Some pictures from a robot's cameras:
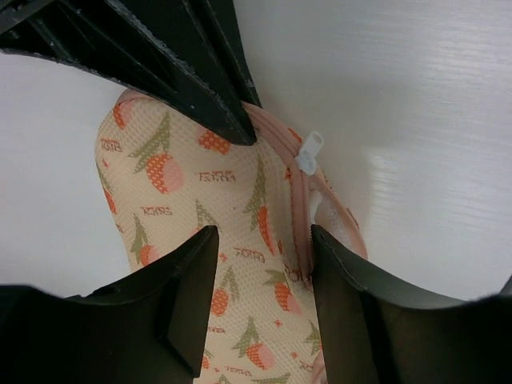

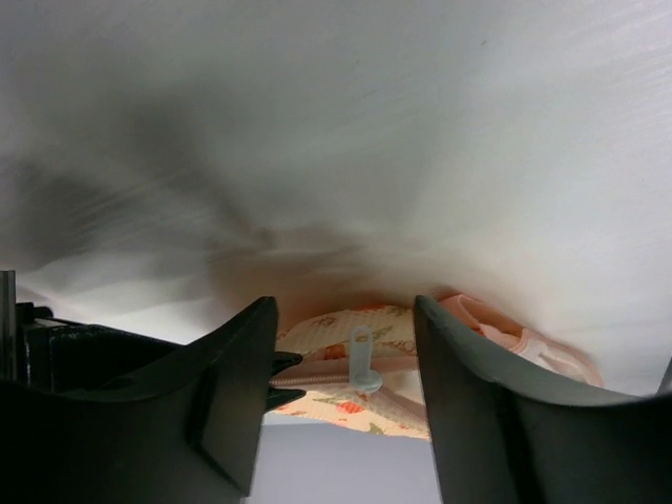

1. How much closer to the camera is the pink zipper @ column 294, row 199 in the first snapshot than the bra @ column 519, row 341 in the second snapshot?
7.4 centimetres
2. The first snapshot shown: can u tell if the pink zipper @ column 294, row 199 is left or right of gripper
Right
